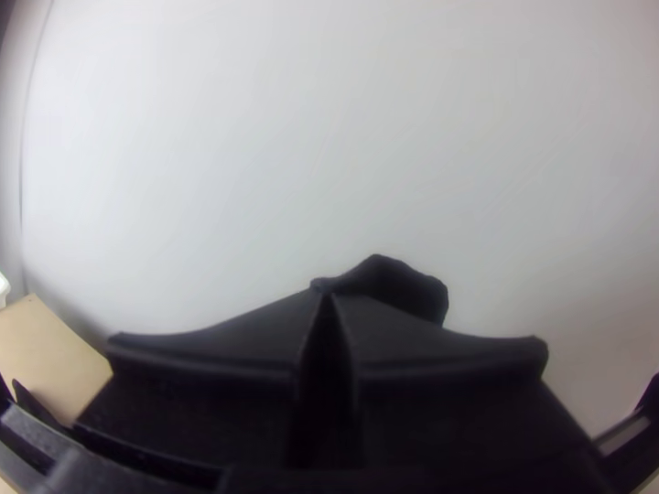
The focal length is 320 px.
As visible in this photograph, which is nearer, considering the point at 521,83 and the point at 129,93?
the point at 521,83

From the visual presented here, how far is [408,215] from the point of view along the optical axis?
0.409 meters

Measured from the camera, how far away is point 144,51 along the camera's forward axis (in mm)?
425

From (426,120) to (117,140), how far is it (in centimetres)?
55.2

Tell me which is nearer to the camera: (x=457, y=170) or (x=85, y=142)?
(x=457, y=170)

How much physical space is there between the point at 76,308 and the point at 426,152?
0.921m

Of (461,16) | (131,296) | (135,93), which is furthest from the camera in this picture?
(131,296)

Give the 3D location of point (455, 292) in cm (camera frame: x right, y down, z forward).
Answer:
(18.0, 6.9, 42.6)

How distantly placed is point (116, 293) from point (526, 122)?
32.53 inches

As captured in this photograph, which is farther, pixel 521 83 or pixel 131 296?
pixel 131 296

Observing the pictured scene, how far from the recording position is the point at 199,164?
1.485ft

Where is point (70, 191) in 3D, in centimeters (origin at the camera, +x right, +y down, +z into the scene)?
(-62.1, -10.9, 55.3)

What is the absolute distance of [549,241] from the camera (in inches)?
14.98

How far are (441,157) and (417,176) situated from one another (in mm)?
40

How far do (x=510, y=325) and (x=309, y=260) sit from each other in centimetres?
33.1

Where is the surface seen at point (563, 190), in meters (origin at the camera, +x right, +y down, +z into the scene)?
(0.337, -0.070, 0.356)

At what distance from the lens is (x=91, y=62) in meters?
0.457

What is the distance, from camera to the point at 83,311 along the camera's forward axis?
2.102ft

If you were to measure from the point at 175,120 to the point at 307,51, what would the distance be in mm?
246

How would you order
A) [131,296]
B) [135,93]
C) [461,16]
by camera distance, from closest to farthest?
1. [461,16]
2. [135,93]
3. [131,296]

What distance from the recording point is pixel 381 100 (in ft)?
1.227

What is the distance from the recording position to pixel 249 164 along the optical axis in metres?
0.434

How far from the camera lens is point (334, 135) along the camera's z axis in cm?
39.9
